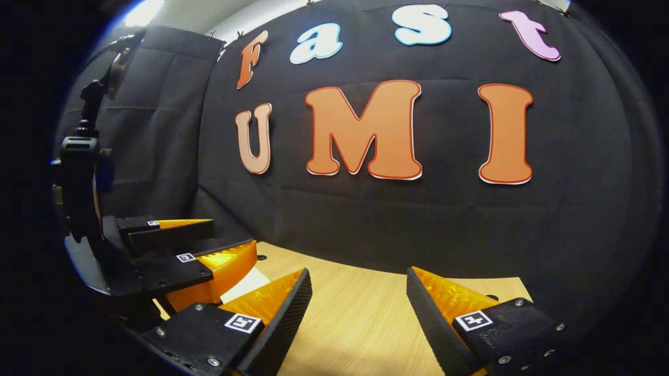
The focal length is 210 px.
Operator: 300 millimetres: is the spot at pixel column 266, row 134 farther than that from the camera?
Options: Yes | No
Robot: Yes
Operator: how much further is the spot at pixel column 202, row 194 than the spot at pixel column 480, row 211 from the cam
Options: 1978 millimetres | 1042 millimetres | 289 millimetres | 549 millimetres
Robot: 549 millimetres
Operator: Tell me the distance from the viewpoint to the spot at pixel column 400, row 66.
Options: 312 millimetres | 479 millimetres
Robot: 479 millimetres
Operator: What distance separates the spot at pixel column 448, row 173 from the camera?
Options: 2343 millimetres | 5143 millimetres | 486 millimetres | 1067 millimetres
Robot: 486 millimetres
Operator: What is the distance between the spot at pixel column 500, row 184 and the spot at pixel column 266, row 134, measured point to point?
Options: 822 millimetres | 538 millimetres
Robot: 822 millimetres
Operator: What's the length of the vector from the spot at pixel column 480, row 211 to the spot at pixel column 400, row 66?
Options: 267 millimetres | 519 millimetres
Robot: 519 millimetres
